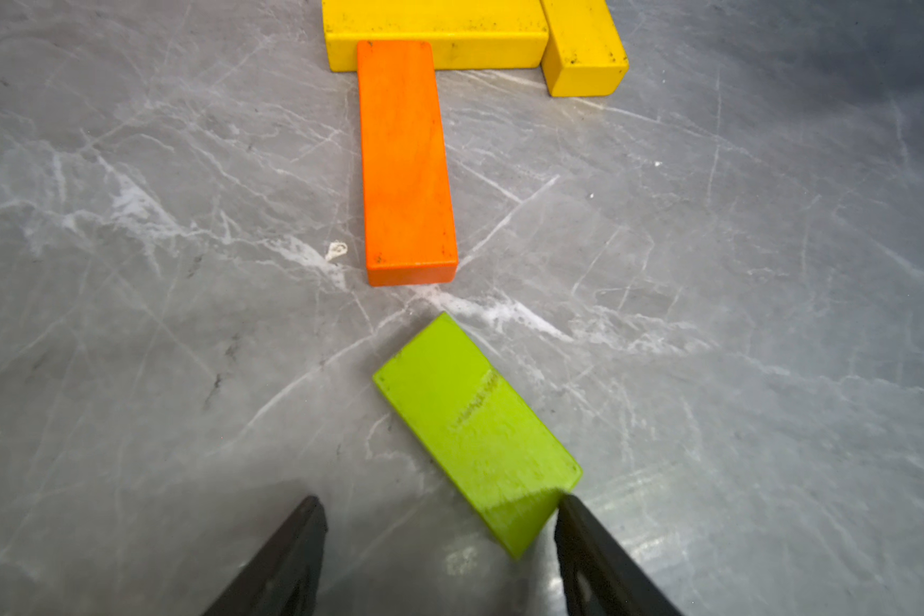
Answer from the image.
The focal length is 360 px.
Looking at the image, how far left or right of the fingertips is the lime green block near (487, 439)? In cm, please. -> It comes to 1.2 cm right.
What tool-frame translation puts the tip on the orange block near (409, 213)? In cm, please. -> Travel 1.1 cm left, 6.3 cm up and 5.3 cm forward.
How far forward, along the gripper's axis, is the lime green block near (487, 439) from the tips of the jaws? In cm, please. -> 1.0 cm from the fingertips.
